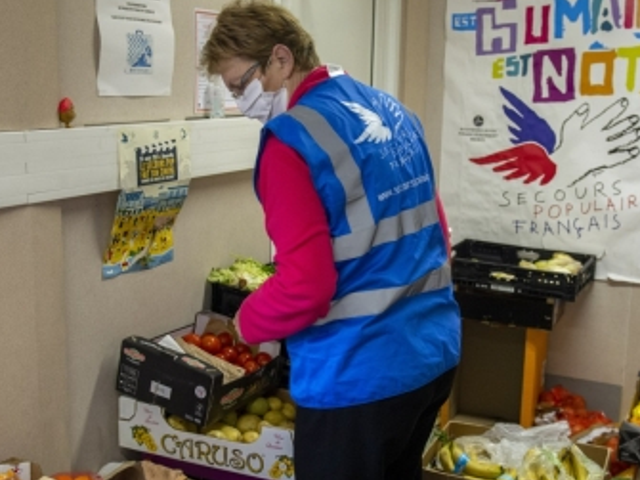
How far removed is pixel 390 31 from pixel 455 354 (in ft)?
7.75

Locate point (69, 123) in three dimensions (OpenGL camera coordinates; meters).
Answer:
(-0.66, 0.31, -2.40)

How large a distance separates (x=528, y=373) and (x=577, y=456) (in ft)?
3.26

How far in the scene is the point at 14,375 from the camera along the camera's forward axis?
89.5 inches

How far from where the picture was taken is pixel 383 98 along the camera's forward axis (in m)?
2.10

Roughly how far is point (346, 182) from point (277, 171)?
146mm

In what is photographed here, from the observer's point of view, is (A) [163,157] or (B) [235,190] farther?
(B) [235,190]

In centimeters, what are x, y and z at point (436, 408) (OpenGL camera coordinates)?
(29, -42, -221)

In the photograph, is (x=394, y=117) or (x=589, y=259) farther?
(x=589, y=259)

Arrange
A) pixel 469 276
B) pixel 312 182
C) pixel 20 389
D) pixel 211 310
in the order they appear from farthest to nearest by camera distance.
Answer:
pixel 469 276 > pixel 211 310 > pixel 20 389 > pixel 312 182

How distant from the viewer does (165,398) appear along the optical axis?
100 inches

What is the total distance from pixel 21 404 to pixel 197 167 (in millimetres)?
922

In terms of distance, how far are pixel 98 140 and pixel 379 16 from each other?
2042 millimetres

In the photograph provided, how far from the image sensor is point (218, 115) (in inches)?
120

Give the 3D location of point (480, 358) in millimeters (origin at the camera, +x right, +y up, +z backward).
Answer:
(717, -529, -3980)

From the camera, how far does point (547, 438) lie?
119 inches

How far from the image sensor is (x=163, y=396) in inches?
100

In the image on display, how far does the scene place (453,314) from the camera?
214 cm

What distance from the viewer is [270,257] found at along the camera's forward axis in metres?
3.47

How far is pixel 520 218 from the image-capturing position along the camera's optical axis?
4.18m

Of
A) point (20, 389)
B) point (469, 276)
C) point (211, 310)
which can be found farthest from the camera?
point (469, 276)

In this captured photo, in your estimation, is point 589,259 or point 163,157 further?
point 589,259

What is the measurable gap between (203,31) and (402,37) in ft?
5.01
